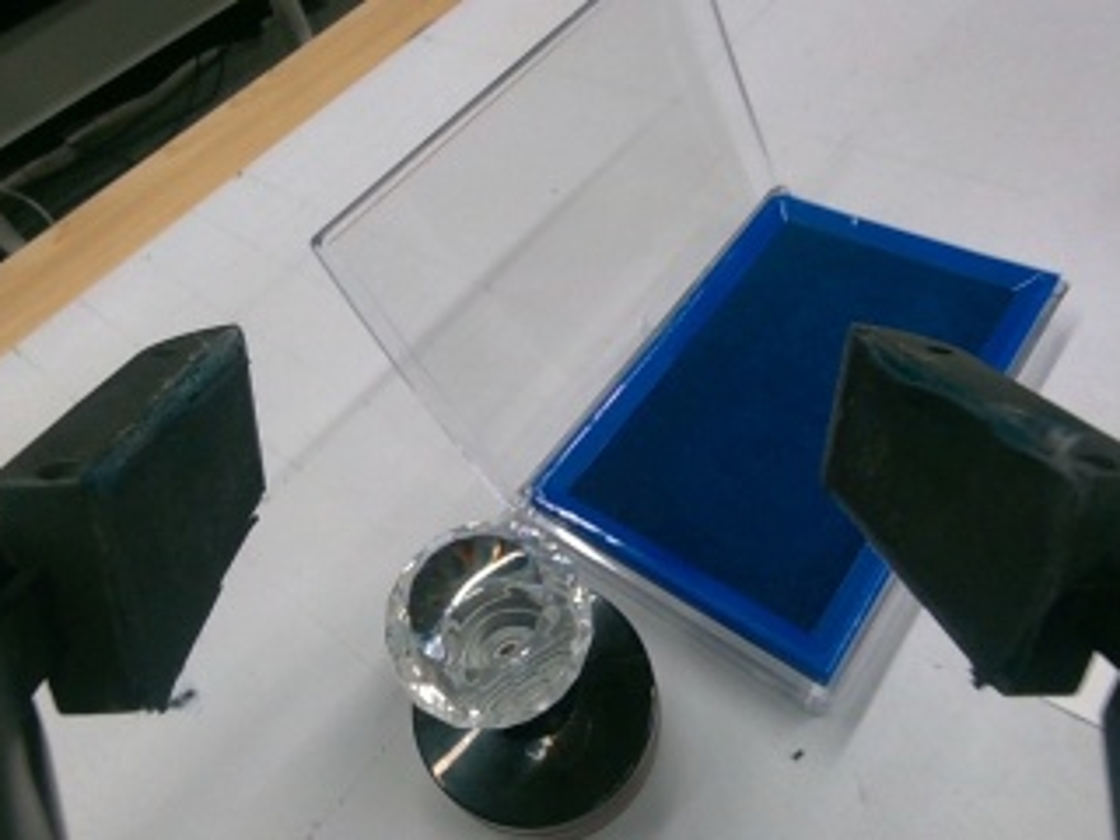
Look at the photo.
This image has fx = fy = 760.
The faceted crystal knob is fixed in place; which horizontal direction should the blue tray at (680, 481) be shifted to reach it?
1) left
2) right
1) left
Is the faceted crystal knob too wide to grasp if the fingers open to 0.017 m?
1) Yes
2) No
1) Yes
